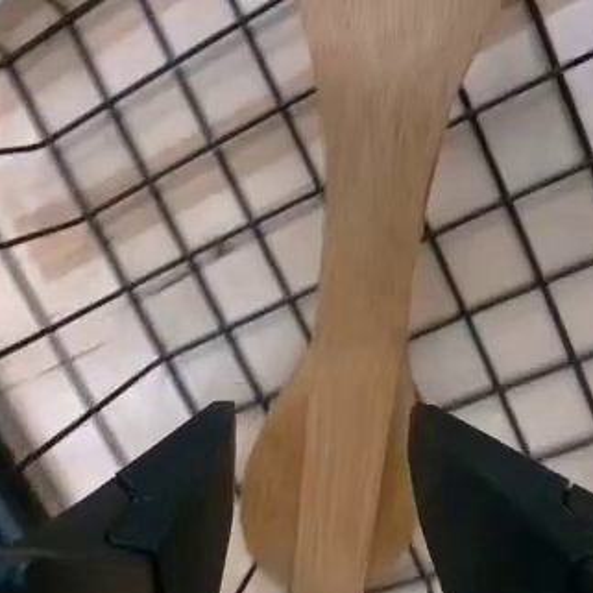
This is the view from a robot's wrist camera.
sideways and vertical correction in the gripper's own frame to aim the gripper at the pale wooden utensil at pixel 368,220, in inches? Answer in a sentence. It's 0.4 inches right and 1.4 inches up.
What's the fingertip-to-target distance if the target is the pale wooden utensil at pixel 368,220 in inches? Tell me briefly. 1.9 inches away.
